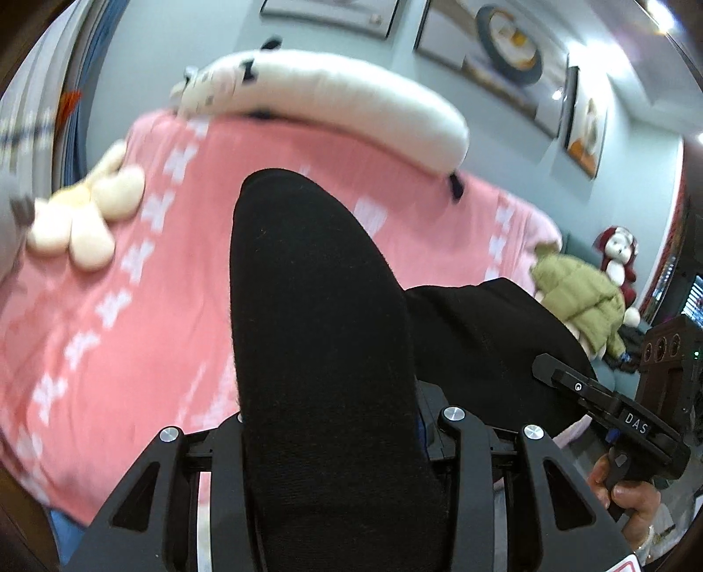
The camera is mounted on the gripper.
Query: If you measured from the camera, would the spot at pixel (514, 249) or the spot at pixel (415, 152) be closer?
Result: spot at pixel (415, 152)
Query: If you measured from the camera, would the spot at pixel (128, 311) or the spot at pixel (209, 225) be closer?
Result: spot at pixel (128, 311)
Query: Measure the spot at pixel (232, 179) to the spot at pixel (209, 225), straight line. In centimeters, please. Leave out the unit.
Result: 14.0
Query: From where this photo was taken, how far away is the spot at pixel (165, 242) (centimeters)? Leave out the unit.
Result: 58.0
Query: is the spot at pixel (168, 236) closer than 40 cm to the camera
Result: No.
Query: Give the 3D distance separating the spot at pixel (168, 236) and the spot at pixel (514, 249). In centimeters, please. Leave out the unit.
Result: 126.3
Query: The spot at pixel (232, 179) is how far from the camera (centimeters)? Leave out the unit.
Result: 64.1
